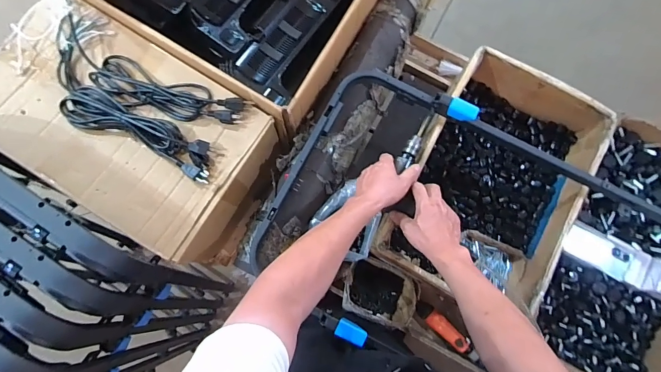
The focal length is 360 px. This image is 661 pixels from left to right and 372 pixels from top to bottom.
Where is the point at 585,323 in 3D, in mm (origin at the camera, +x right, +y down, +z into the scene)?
(575, 309, 801)

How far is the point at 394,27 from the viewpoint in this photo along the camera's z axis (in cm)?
79.1

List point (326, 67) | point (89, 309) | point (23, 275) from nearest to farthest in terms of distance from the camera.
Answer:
point (23, 275) → point (89, 309) → point (326, 67)

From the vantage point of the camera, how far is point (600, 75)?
1548 mm

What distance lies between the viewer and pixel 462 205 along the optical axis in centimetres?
88.9

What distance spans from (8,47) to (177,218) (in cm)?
50.1

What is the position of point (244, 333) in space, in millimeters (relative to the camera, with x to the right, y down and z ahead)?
(-95, 163, 392)

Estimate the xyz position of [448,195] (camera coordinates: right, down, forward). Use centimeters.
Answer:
(29.5, 2.3, 89.1)

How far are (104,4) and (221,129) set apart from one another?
1.146 feet

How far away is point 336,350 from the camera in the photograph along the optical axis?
63.2 centimetres

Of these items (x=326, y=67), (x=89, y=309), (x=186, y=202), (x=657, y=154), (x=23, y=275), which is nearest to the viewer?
(x=23, y=275)

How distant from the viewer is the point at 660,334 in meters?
0.782

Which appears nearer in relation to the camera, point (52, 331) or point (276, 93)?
point (52, 331)

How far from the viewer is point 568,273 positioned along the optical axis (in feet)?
2.696

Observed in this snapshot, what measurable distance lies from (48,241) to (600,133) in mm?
1077

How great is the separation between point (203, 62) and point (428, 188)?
19.93 inches

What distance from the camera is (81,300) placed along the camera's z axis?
55.5cm

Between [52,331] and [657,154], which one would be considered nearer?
[52,331]

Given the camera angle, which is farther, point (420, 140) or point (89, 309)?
point (420, 140)

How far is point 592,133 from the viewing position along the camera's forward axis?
829 millimetres

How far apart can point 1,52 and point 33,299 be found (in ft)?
1.699

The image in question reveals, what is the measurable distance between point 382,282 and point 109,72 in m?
0.763

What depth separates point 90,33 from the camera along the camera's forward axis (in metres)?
0.719
